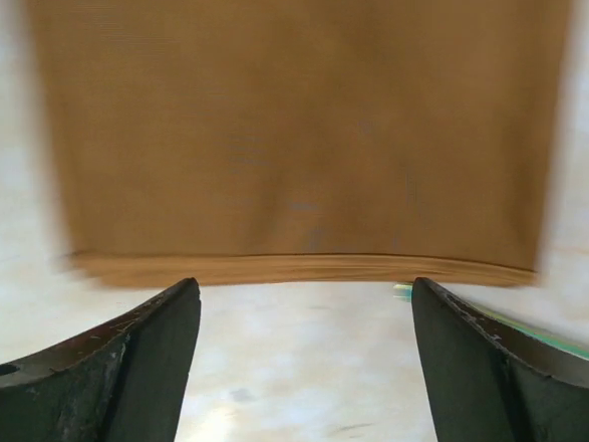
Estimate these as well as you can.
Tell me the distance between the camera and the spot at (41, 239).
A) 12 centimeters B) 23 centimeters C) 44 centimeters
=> B)
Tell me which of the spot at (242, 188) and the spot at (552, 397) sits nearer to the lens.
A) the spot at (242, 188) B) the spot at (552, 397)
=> B)
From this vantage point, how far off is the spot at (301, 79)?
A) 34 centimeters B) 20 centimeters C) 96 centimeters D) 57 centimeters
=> B)
